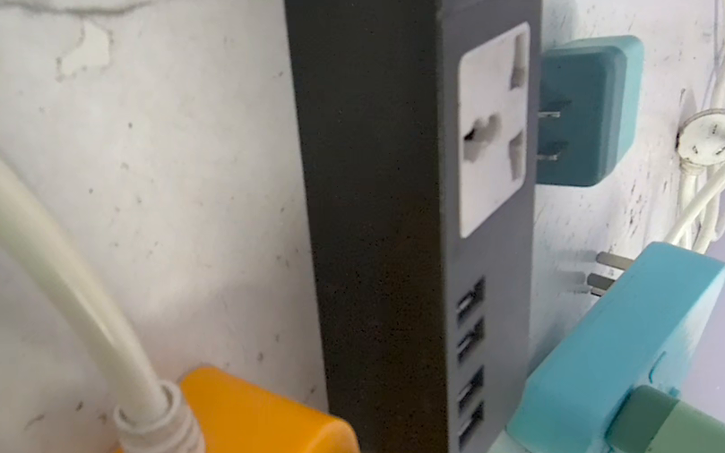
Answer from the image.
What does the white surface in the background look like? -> It is scuffed and speckled with small dark marks.
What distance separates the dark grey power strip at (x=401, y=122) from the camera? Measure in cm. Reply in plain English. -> The dark grey power strip at (x=401, y=122) sits about 12.2 cm away.
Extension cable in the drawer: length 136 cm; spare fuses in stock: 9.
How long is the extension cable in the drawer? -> 136 cm
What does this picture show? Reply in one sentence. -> A dark power strip with a white socket and a row of USB ports lies on a scuffed white surface, with a teal plug adapter, a light blue block with prongs and an orange object around it.
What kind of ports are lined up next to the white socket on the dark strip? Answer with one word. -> USB
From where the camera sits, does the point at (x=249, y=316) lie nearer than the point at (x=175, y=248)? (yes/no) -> no
